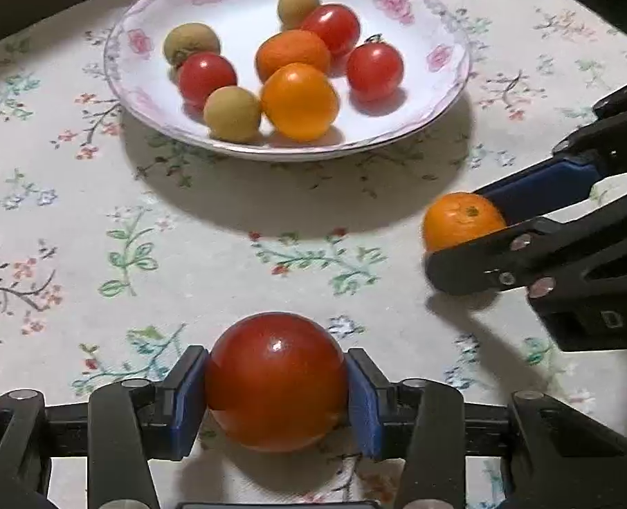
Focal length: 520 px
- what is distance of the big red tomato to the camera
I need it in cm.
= 12.3
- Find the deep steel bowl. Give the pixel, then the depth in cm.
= no deep steel bowl in view
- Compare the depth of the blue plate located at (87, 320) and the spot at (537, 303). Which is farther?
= no blue plate visible
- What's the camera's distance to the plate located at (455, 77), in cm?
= 21.9
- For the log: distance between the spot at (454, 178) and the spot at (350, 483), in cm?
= 14.0
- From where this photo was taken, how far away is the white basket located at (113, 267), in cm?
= white basket not found
